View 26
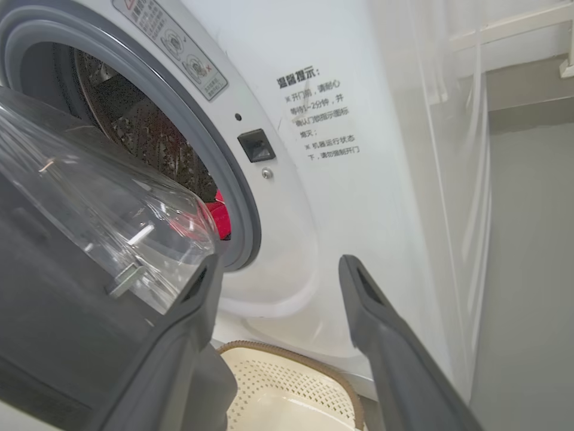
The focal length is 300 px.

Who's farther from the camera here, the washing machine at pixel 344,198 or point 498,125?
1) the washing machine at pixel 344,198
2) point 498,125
2
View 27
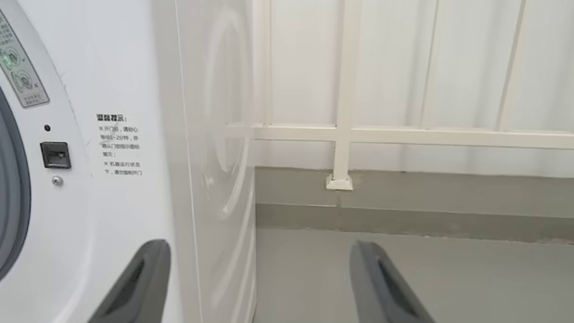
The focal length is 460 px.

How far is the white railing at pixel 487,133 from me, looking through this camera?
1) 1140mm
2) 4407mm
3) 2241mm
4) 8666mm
1
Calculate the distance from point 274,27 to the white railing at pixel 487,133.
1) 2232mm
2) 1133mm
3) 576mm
3
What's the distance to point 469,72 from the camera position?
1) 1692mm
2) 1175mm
2
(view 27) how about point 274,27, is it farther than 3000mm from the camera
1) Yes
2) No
2
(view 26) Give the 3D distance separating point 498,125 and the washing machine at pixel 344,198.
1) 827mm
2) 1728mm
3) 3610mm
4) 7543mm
1
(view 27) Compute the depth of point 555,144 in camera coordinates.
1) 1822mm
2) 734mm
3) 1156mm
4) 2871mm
3
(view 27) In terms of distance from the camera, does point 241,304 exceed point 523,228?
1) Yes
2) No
2
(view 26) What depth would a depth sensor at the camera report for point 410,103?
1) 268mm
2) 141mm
2
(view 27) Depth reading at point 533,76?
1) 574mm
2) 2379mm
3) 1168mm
3
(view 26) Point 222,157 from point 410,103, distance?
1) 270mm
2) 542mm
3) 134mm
3
